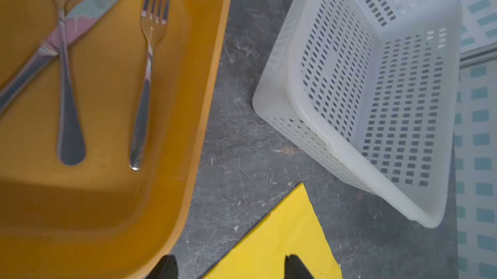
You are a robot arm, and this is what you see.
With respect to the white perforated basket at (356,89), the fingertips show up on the left side of the frame.
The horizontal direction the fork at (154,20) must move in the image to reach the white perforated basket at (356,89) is right.
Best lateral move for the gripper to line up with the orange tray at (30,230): left.
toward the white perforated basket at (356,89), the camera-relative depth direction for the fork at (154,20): farther
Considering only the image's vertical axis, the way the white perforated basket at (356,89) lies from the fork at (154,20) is down.
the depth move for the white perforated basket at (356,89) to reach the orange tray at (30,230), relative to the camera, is closer
